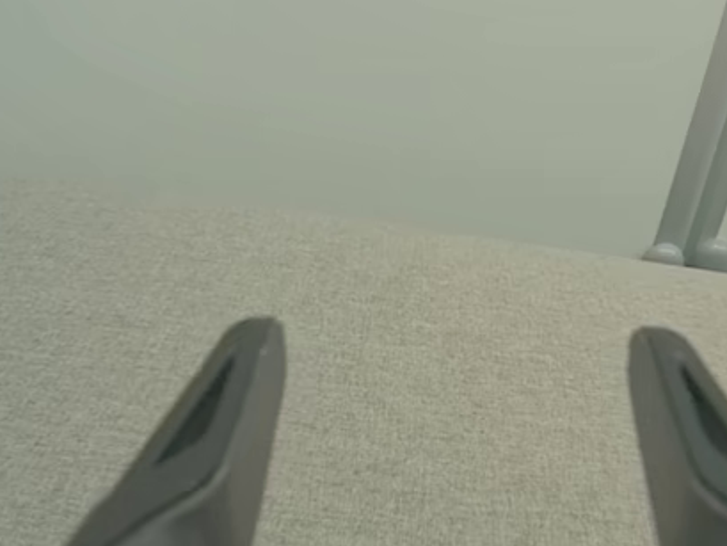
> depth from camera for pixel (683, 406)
Roughly 0.086 m from the viewpoint.
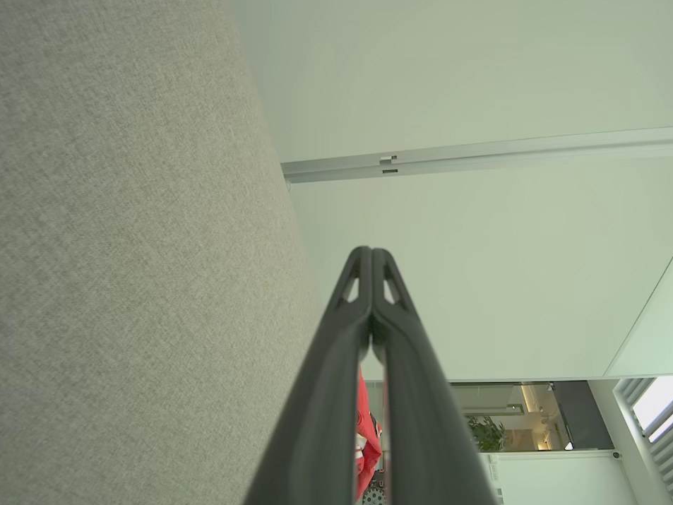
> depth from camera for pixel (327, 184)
Roughly 0.798 m from the viewpoint.
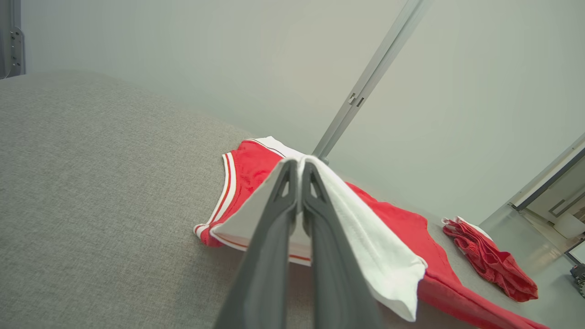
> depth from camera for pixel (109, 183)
Roughly 0.214 m from the viewpoint.
